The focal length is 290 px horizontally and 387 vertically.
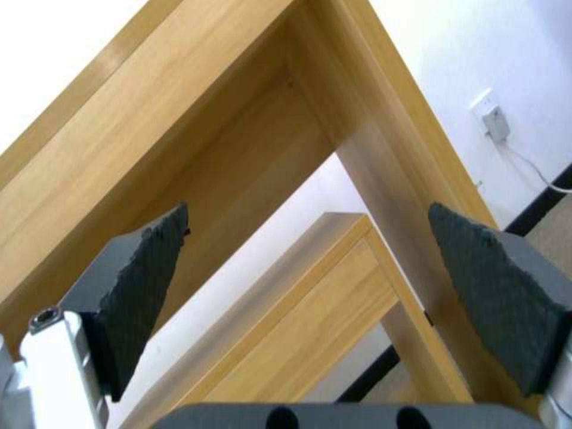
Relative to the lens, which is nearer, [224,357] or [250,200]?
[224,357]

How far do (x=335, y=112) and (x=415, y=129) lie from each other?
0.22 m

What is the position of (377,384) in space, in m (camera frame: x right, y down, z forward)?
(0.303, 0.423, 0.956)

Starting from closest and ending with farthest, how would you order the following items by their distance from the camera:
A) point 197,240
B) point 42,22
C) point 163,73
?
point 163,73, point 197,240, point 42,22

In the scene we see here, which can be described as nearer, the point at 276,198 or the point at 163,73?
the point at 163,73

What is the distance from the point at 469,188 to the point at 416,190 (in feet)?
0.26

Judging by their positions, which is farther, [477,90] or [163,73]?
[477,90]

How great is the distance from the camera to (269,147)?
25.38 inches

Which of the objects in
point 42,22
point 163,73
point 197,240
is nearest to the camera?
point 163,73

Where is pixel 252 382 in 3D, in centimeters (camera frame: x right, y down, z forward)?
(-3.9, 14.3, 32.7)

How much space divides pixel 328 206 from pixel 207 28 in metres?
0.72

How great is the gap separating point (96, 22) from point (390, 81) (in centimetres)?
95.4

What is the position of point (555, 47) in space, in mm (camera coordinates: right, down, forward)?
(922, -430, 983)

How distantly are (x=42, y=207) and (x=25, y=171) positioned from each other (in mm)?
32

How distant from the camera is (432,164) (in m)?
0.31

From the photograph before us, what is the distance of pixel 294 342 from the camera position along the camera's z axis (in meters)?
0.33

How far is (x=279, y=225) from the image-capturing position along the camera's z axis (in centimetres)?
96.2

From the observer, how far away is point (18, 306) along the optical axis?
1.105ft

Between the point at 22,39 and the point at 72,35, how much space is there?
140 millimetres

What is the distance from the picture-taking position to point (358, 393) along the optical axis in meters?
0.95

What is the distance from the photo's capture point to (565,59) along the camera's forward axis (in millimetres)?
985

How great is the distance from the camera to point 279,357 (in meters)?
0.33

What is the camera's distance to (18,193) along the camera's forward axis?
11.40 inches
